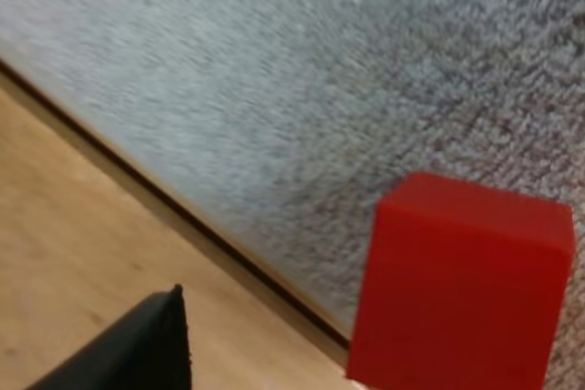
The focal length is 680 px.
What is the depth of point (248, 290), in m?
0.200
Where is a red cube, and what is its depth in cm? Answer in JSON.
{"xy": [467, 269], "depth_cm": 11.1}
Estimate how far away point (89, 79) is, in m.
0.209
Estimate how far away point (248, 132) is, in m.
0.193
